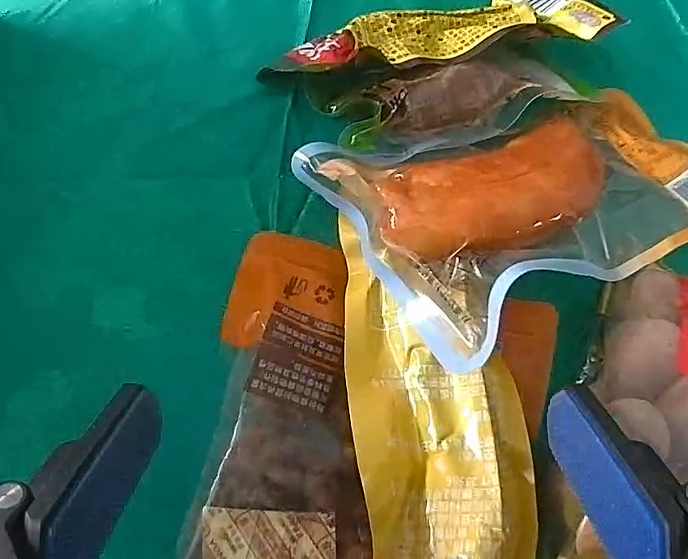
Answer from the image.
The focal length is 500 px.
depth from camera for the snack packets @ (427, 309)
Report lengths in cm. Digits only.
12.1
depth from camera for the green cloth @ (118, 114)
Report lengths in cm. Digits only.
18.4
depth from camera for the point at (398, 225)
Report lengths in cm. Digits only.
13.1
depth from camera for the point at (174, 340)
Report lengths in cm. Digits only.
15.3
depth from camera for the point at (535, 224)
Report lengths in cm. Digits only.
13.2
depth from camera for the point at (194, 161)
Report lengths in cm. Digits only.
17.7
